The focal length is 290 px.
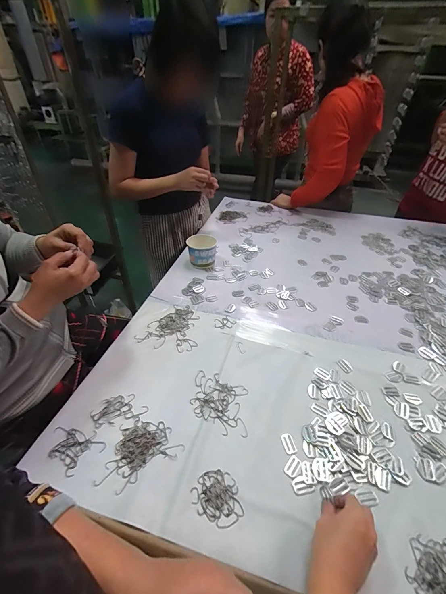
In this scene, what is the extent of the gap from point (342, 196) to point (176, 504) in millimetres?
1339

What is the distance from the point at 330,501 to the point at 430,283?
736 millimetres

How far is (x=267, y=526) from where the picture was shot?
0.41m

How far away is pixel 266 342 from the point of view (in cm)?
66.7

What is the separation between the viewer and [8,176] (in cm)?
101.3

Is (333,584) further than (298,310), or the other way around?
(298,310)

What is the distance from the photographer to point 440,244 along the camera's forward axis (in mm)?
1065

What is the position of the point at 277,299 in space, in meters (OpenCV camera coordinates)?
(0.154, 0.006, 0.802)

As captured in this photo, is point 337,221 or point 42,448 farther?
point 337,221

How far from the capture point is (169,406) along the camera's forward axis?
54.3 centimetres

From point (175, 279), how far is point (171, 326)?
19.0 cm

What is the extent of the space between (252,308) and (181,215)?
51.5 centimetres

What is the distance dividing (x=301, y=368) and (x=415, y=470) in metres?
0.25

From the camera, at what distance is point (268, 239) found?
108.3 centimetres

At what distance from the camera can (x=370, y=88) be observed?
1.05 metres

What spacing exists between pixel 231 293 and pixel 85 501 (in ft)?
1.80

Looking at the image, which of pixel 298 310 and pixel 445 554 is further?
pixel 298 310

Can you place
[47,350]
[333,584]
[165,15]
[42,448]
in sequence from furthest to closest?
[165,15] > [47,350] > [42,448] > [333,584]

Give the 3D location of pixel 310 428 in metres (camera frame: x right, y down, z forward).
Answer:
(0.159, 0.239, 0.516)

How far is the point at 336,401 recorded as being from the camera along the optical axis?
1.836 feet

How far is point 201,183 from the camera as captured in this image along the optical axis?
3.063 feet

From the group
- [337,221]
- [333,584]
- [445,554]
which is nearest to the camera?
[333,584]

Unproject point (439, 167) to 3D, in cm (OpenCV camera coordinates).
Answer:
(90.3, -53.9, 119.1)
